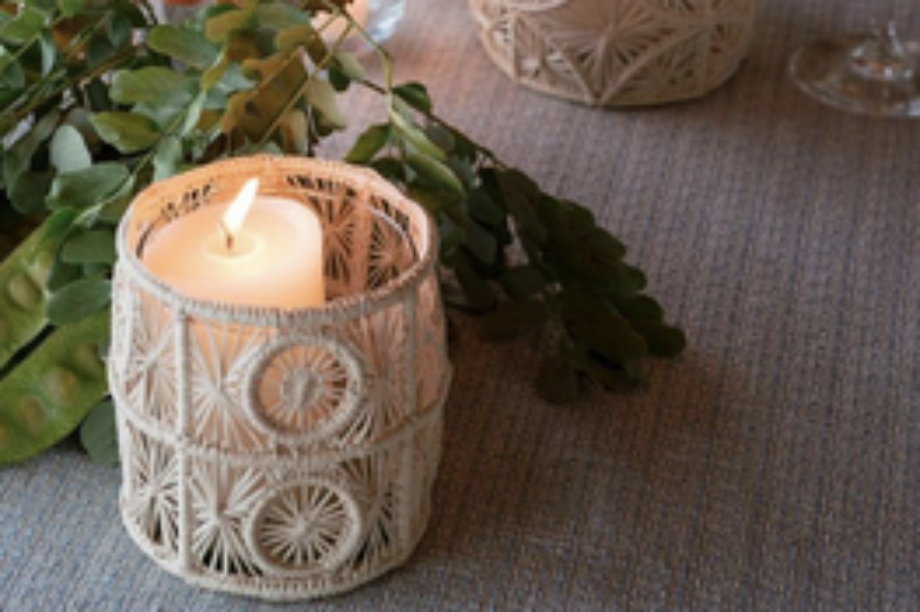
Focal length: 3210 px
Let me know the depth of the woven candle holder at x=281, y=393. I need it in cm. Leave out the unit. -> 107.1
Could you estimate how far the lit candle at x=243, y=253 is from the camera? I need it in cm. Leave out the unit. -> 111.8
What's the range from the camera to the surface at x=190, y=459? I need it in cm. Leave out the unit. -> 108.2
